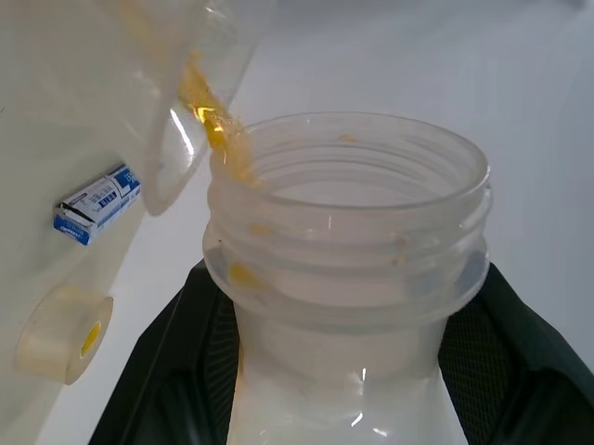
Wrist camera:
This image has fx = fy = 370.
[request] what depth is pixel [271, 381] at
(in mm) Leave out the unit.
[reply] 80
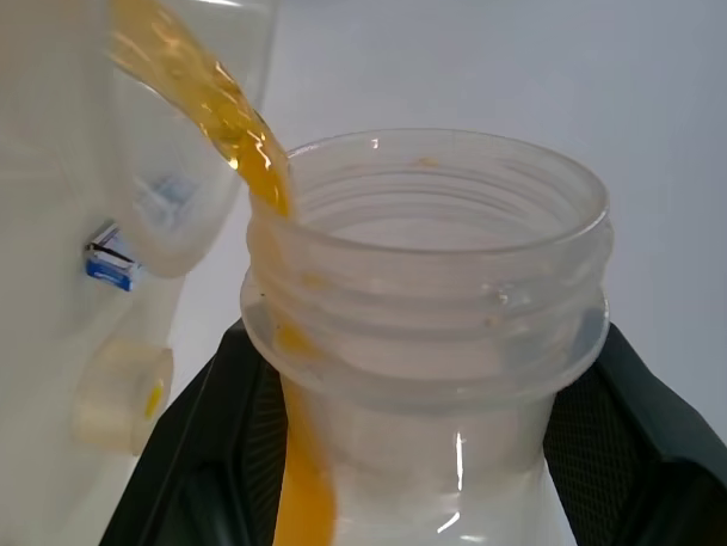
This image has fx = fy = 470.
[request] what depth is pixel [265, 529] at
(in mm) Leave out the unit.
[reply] 70
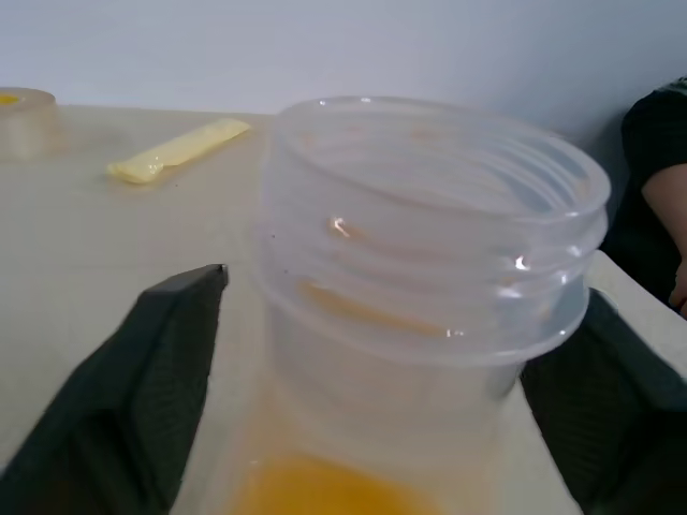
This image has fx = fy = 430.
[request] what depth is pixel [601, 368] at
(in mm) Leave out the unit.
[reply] 67
